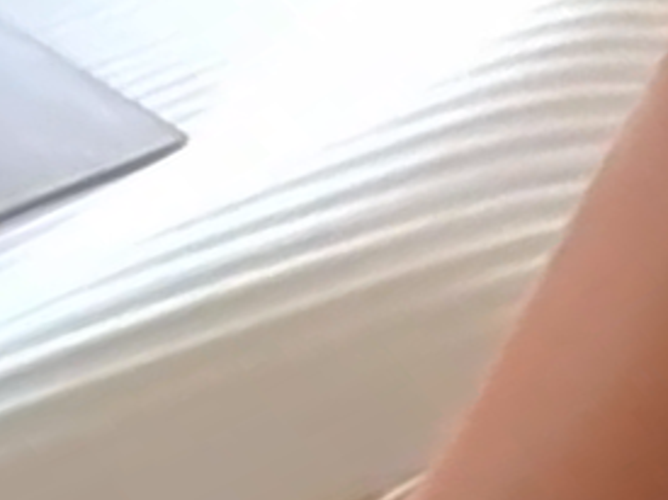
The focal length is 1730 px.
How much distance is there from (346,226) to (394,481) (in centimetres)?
10.9

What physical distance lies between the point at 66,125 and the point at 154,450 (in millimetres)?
348

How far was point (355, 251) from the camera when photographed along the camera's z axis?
2.124 feet

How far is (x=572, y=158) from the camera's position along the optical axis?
0.738m

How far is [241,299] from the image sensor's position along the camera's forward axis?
2.009ft

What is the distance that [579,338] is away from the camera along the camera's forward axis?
0.280 meters

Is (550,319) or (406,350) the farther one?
(406,350)

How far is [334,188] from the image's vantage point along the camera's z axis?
675mm

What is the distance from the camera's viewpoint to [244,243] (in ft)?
2.101

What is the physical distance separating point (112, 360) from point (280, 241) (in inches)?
3.74

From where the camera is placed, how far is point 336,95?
3.680 feet

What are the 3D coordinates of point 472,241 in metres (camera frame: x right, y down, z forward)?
(0.054, -0.003, 0.674)

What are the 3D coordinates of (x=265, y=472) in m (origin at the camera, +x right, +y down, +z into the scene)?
(-0.023, 0.075, 0.583)

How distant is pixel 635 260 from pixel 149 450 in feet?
1.054

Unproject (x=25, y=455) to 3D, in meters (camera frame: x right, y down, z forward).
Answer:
(-0.096, 0.064, 0.545)

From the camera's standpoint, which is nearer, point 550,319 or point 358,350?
point 550,319

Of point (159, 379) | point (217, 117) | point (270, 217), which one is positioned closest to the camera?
point (159, 379)

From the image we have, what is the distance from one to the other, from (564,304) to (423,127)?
437 mm

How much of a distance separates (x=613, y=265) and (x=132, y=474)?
0.315 metres

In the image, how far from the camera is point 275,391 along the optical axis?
596mm

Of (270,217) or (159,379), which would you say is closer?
(159,379)

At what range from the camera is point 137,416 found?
1.868 ft

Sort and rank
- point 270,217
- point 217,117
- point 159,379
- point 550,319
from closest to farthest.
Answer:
point 550,319
point 159,379
point 270,217
point 217,117
